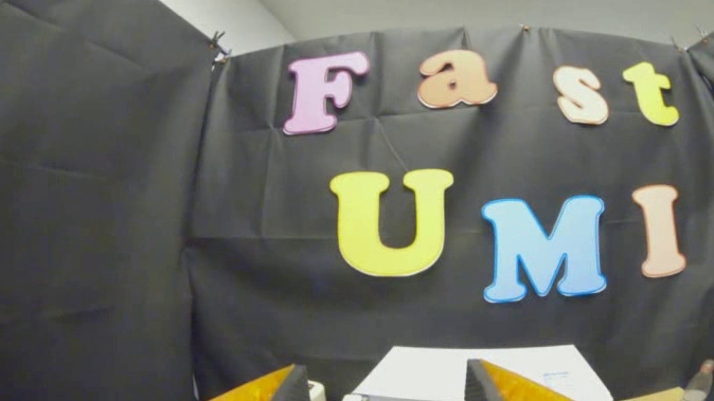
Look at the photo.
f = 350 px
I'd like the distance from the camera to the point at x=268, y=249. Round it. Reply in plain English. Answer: The depth is 39 inches.
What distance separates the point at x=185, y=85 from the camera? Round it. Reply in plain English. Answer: Approximately 42 inches.
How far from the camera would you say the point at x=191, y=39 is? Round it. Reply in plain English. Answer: Close to 43 inches.
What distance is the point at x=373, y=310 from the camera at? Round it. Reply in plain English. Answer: Somewhere near 35 inches.
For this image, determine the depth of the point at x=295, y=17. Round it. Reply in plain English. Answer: About 109 inches.
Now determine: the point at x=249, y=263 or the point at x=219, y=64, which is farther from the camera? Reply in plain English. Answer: I think the point at x=219, y=64.
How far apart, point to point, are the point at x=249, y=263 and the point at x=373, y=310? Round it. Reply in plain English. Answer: Estimated: 16 inches.
